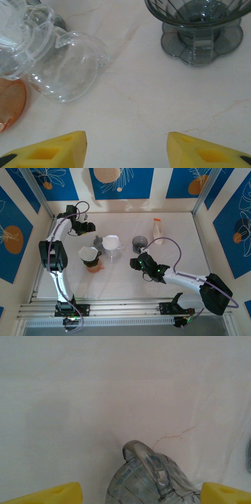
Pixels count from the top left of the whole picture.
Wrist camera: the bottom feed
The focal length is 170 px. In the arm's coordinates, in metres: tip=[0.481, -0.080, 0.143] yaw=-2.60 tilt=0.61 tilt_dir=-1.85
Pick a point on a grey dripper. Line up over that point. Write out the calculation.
Grey dripper: pixel (152, 497)
Where the gripper would land: (96, 454)
Error right in the image ≈ 0.035 m
Error up in the image ≈ -0.031 m
Image right, in the arm's axes = (cos(yaw), sin(yaw)) = (cos(-2.60), sin(-2.60)) = (-0.857, -0.516)
Image up, in the arm's axes = (-sin(yaw), cos(yaw)) = (0.516, -0.857)
Move = error right · image right + error up · image up = 0.035 · (-0.857, -0.516) + (-0.031) · (0.516, -0.857) = (-0.046, 0.009) m
Goal = tip + move = (0.481, -0.080) + (-0.046, 0.009) = (0.435, -0.071) m
Length of the move = √((-0.046)² + 0.009²) = 0.047 m
Lined up before moving (within 0.02 m)? 0.047 ≥ 0.02, so no
